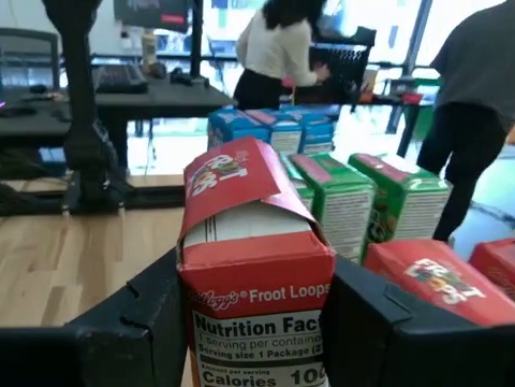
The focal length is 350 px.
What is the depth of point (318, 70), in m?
2.314
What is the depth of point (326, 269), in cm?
7.8
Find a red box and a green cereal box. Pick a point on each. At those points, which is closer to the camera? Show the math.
Red box: pixel (420, 263), depth ≈ 16.2 cm
Green cereal box: pixel (343, 188), depth ≈ 24.5 cm
Depths: 16.2 < 24.5
Closer: red box
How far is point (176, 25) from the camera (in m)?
1.055
